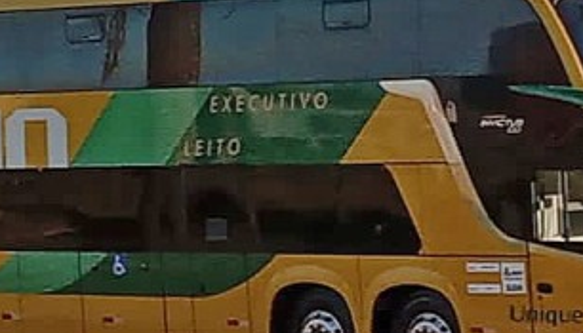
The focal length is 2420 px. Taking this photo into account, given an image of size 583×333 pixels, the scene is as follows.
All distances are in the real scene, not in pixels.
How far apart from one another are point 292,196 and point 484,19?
255cm

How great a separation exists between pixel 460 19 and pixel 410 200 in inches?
62.1

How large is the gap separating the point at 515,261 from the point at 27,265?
5.52 metres

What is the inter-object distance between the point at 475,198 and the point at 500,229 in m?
0.33

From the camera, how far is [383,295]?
2050cm

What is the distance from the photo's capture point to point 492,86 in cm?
1945

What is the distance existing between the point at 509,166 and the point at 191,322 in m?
3.70

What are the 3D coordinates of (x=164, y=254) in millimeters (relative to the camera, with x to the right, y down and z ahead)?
(-1145, 792, 21838)

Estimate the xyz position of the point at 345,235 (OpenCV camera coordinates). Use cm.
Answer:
(46, 58, 2063)

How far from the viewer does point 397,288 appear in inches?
803

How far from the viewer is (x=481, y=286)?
19671 millimetres

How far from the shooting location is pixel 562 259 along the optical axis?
19104mm

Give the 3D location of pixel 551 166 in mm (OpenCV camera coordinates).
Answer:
(2061, 0, 19204)

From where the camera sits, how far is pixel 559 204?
19170 millimetres

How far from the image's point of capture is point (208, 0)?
21384mm

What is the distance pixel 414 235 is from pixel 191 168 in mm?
2522

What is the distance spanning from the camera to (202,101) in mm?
21451

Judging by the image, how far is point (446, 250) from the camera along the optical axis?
1994cm
